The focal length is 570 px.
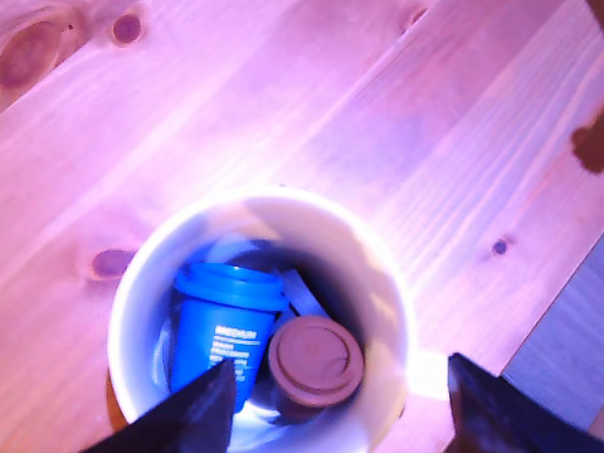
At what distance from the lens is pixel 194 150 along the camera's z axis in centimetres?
24.6

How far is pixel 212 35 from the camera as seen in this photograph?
25.9 cm

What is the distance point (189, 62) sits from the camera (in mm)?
255

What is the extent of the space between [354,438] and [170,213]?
0.412ft

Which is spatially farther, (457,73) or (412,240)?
(457,73)

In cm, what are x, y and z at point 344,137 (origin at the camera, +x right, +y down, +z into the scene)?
(1.9, -4.0, 25.7)

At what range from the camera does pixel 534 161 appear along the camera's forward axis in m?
0.269

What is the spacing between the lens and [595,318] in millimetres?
1076

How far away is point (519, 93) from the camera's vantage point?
0.276m

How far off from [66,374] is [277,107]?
0.140 m

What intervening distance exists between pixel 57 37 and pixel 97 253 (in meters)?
0.096

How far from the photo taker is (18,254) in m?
0.226

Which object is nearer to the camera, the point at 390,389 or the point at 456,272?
the point at 390,389

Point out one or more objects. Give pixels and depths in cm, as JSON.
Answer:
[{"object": "brown capsule", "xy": [316, 363], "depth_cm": 18.0}, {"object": "blue capsule", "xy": [219, 325], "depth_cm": 17.2}]

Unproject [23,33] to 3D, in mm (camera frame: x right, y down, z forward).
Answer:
(-117, -81, 247)

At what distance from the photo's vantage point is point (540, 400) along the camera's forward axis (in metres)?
1.025

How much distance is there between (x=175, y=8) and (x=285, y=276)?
13.7 centimetres

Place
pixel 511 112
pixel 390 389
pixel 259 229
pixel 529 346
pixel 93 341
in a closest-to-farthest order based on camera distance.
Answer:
pixel 390 389
pixel 259 229
pixel 93 341
pixel 511 112
pixel 529 346
